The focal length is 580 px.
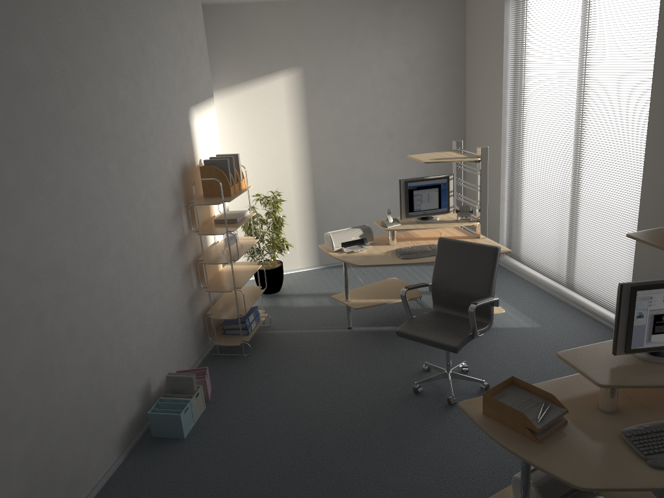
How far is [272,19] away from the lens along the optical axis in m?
6.00

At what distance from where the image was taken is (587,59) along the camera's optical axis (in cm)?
488

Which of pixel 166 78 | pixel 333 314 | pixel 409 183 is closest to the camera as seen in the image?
pixel 166 78

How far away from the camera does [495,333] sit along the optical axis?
16.6 ft

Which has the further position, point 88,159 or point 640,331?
point 88,159

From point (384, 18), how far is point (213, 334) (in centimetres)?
387

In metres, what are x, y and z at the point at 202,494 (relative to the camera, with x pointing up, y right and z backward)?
(-1.46, -0.77, -3.42)

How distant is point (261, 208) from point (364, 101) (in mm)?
1687

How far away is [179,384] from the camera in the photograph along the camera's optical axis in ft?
13.6

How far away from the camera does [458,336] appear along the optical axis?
3.91 m

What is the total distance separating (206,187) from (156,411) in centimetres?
181

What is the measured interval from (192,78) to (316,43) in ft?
6.03

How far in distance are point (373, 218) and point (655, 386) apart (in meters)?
4.57

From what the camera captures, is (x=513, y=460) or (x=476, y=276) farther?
(x=476, y=276)

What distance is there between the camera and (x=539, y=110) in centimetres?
561

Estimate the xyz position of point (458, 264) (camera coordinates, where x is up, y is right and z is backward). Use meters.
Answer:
(-0.11, 0.93, -4.25)

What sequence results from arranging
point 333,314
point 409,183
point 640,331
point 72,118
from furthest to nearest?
point 333,314 > point 409,183 > point 72,118 > point 640,331

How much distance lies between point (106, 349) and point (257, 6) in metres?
3.94

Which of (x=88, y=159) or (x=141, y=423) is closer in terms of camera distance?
(x=88, y=159)

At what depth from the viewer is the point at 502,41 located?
19.5ft

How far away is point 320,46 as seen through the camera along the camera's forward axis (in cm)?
622

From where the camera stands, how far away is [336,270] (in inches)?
269

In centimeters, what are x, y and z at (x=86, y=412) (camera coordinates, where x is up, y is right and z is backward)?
(-98, -147, -344)
